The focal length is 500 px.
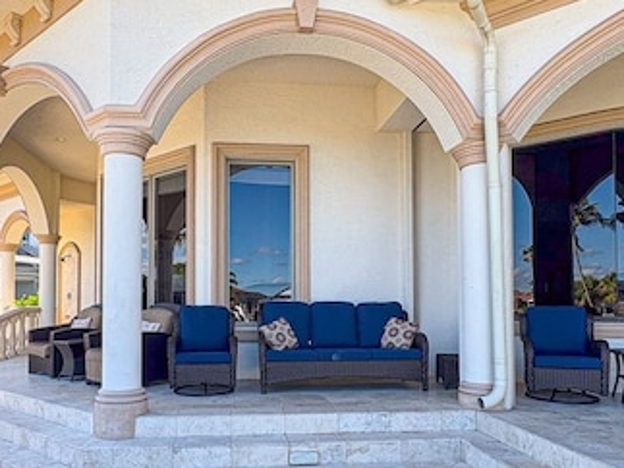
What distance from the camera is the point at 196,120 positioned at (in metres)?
6.37

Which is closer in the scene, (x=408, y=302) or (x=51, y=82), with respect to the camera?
(x=51, y=82)

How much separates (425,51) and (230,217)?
2904 mm

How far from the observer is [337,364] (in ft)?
16.5

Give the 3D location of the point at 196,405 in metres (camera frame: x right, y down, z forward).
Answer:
(-1.07, 1.57, 4.35)

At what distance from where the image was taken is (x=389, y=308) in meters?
5.87

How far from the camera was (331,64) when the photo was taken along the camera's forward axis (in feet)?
20.2

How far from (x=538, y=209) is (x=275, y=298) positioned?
3.32m

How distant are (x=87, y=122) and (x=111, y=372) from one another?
6.79 feet

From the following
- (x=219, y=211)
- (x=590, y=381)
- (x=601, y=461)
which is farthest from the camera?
(x=219, y=211)

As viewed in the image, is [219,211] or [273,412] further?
[219,211]

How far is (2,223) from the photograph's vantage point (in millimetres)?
10803

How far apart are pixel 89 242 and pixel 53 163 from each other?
2.25 meters

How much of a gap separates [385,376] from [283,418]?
143cm

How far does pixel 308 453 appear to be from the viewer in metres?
3.75

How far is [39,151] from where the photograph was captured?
8.20 m

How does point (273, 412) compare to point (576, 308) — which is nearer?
point (273, 412)

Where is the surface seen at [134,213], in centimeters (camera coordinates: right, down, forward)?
(-147, -14, 405)

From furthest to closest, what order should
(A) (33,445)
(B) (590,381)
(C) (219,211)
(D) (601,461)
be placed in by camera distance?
(C) (219,211) → (B) (590,381) → (A) (33,445) → (D) (601,461)

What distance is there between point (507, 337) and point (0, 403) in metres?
5.11

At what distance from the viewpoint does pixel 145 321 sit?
568cm

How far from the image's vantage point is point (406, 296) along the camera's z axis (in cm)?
629

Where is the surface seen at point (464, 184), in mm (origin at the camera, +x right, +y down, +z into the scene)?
(1331, -400, 4706)
